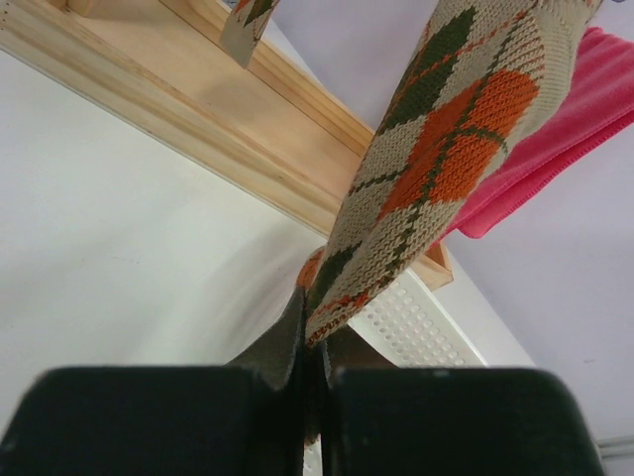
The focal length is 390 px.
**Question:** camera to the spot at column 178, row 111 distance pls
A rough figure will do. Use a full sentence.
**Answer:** From the viewpoint of this photo, the spot at column 178, row 111 is 14 inches away.

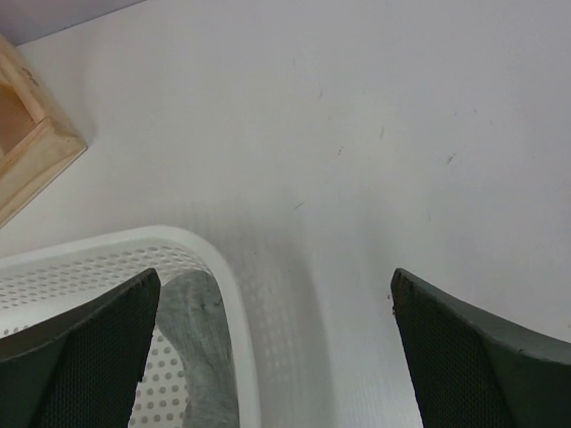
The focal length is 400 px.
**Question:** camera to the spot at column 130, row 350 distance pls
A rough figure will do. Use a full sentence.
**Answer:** From the viewpoint of this photo, the spot at column 130, row 350 is 5 inches away.

